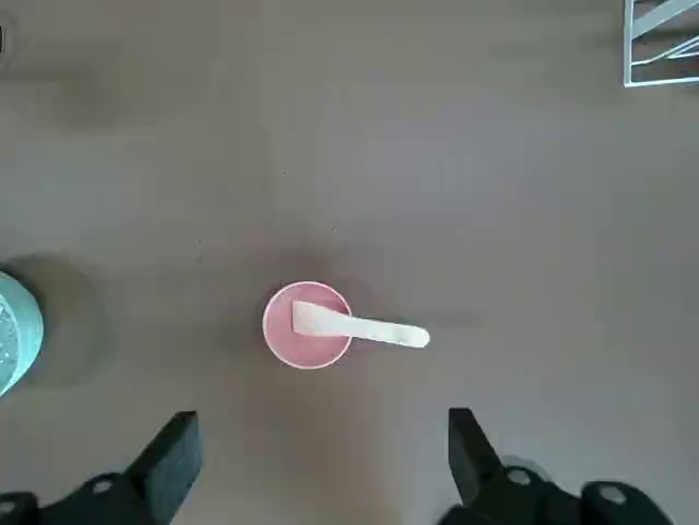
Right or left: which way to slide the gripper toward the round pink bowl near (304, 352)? Looks like left.
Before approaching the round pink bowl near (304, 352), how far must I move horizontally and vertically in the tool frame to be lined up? Move 2.3 inches left and 4.6 inches down.
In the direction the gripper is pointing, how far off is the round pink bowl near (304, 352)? 16.5 inches forward.
